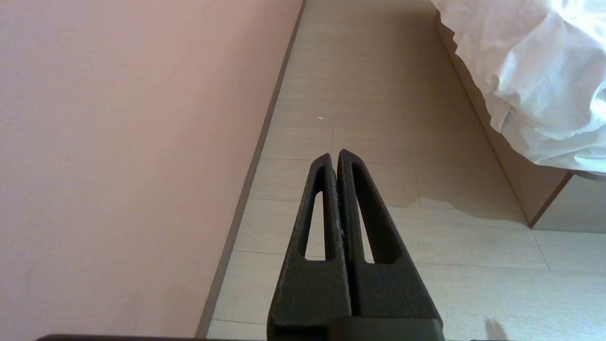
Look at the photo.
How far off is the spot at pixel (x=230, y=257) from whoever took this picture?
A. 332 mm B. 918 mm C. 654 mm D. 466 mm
B
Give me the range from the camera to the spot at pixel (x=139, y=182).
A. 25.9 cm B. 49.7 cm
B
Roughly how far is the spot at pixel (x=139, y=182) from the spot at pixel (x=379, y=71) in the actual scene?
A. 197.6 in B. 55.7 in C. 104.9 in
B
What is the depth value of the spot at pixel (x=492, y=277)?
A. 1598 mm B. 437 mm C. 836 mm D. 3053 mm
C
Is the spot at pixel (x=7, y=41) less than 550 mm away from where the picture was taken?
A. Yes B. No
A
